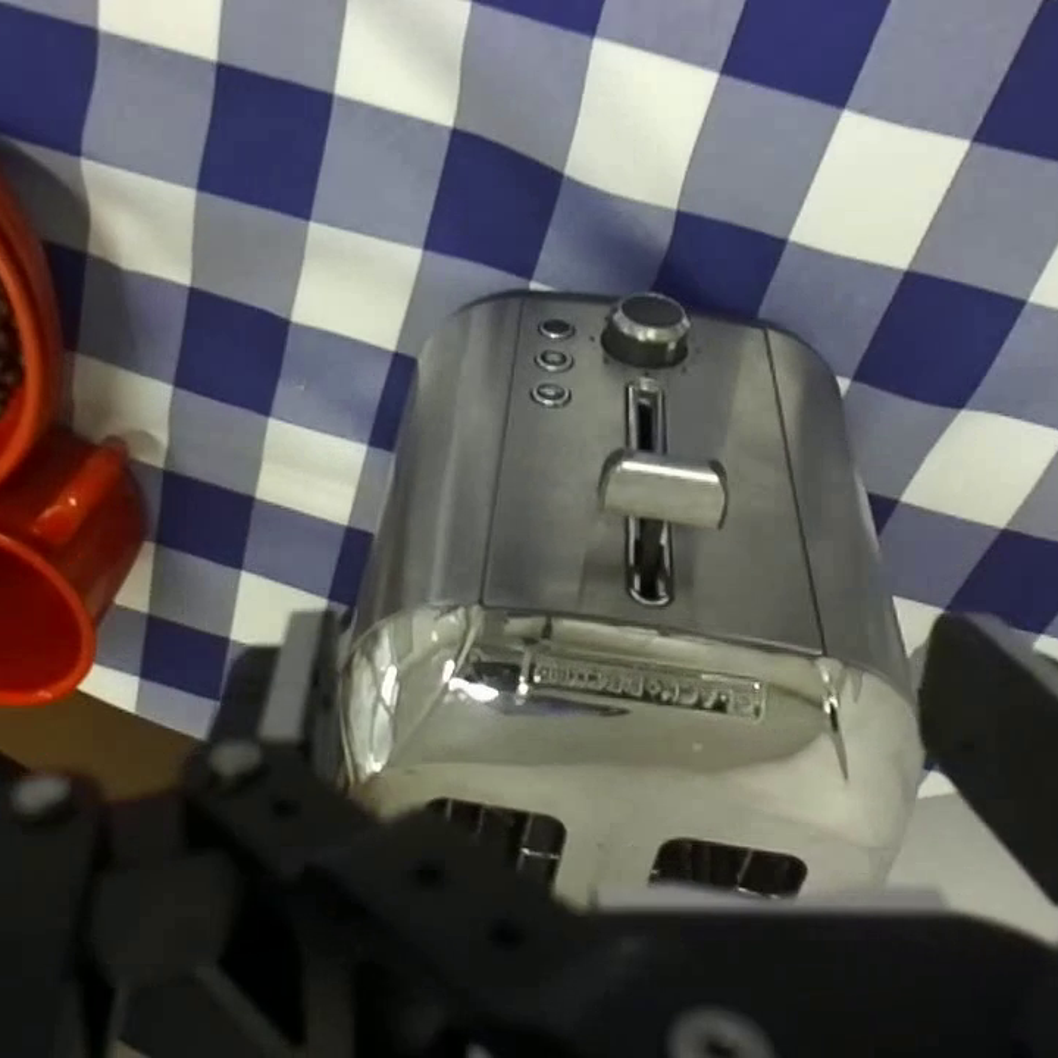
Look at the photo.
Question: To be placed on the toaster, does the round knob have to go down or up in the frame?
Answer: down

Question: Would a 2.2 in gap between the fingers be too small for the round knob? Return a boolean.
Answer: false

